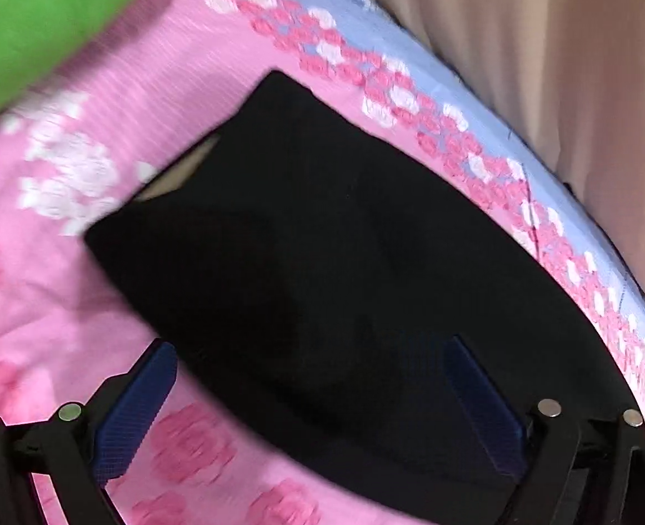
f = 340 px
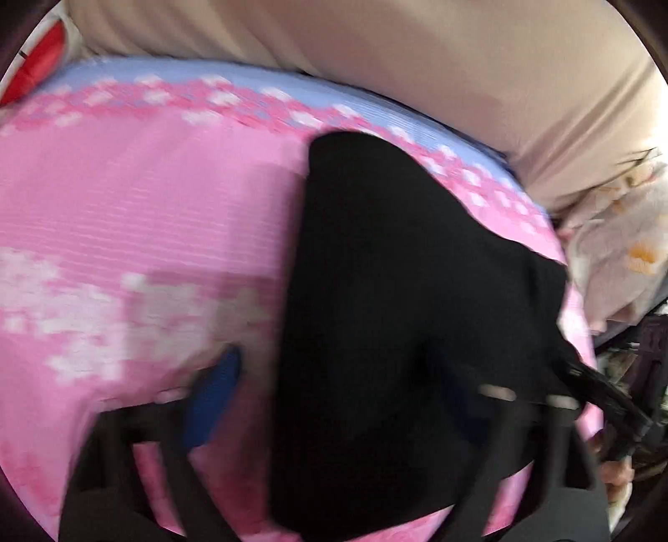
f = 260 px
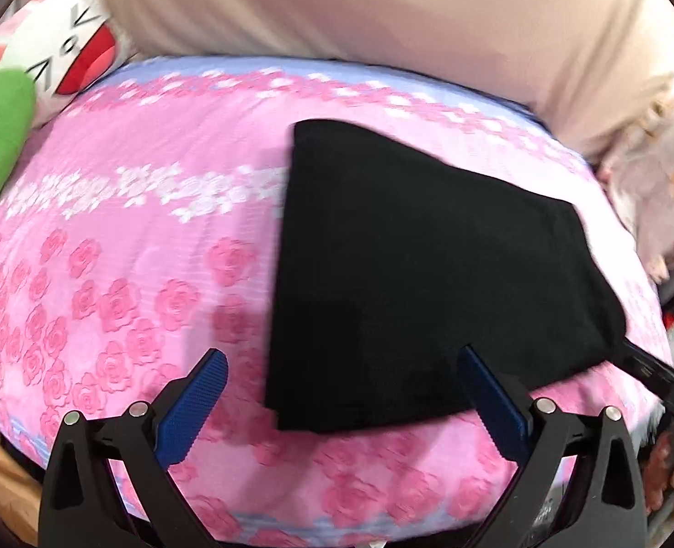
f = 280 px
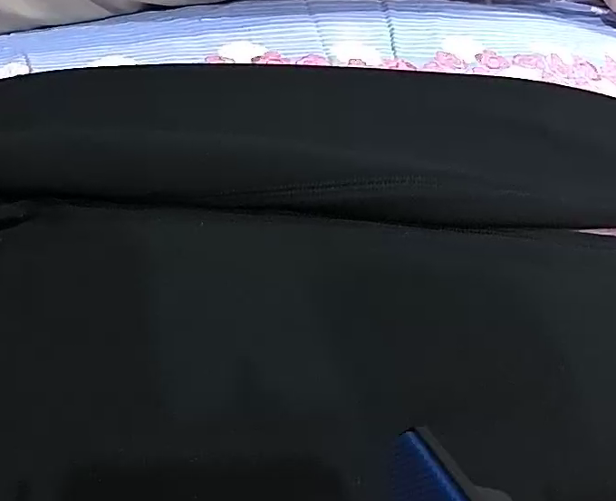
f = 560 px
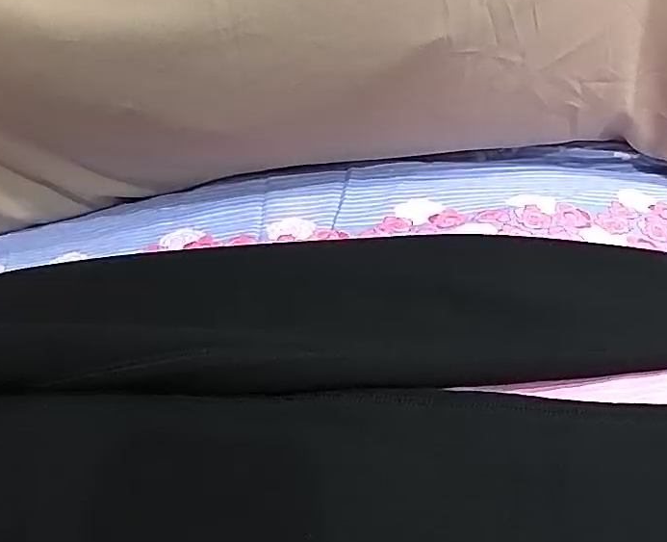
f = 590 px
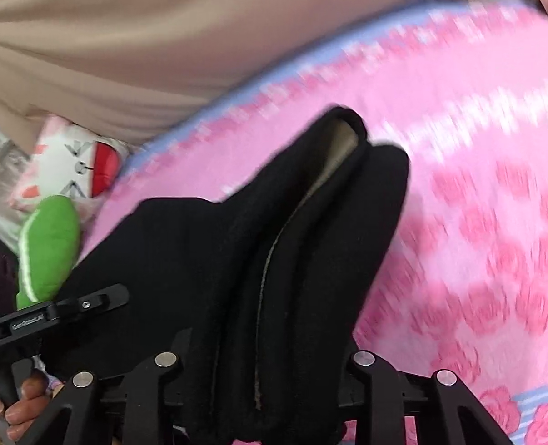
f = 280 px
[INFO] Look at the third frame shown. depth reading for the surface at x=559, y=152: 46.7 centimetres
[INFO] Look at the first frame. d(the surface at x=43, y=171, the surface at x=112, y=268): 7.5 centimetres
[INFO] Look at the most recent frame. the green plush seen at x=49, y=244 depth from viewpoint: 55.5 centimetres
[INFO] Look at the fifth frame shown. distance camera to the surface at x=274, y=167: 55.9 centimetres
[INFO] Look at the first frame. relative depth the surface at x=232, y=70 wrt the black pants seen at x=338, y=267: 3.7 centimetres
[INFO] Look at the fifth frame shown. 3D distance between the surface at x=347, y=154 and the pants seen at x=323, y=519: 39.8 centimetres
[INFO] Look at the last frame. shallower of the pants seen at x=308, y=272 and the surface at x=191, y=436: the surface at x=191, y=436
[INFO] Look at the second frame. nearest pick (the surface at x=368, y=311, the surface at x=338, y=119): the surface at x=368, y=311
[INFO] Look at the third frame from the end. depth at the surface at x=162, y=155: 26.4 centimetres
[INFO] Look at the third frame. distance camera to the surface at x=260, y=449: 13.1 centimetres
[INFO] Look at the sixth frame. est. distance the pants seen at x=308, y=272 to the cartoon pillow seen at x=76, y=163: 90.6 centimetres
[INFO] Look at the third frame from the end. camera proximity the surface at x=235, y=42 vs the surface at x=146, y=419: the surface at x=146, y=419
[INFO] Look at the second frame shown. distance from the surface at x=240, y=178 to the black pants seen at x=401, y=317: 15.8 centimetres
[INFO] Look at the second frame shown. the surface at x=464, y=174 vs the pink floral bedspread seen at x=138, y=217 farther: the surface at x=464, y=174
